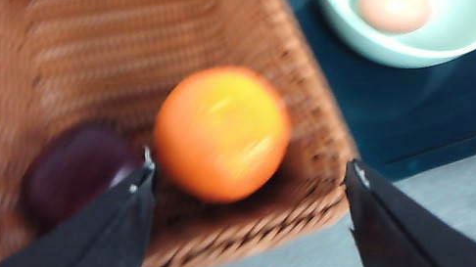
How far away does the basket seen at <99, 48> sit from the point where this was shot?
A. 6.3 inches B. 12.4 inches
B
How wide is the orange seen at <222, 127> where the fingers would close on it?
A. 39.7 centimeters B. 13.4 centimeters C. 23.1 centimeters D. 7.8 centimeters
D
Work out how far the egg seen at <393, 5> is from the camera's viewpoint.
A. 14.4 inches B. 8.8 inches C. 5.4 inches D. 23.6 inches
A
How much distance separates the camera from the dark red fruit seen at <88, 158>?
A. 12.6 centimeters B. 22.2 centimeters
B
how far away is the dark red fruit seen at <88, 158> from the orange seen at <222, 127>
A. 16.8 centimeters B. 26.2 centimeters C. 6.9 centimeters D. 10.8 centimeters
C
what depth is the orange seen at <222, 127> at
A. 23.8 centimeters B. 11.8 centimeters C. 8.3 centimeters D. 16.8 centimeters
A
